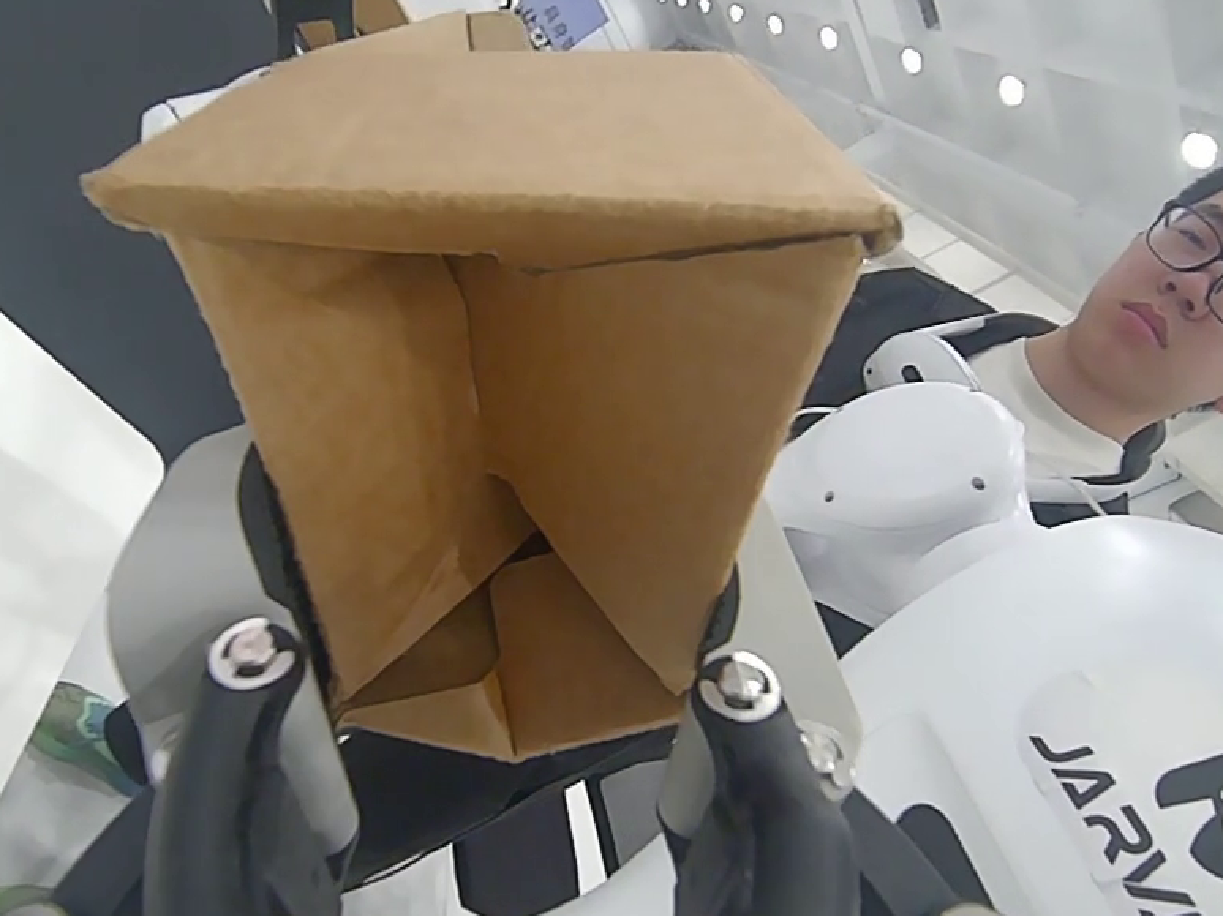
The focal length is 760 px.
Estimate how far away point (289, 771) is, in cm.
8.8
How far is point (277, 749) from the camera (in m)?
0.085
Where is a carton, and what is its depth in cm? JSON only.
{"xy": [658, 210], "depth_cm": 6.9}
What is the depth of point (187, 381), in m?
1.238
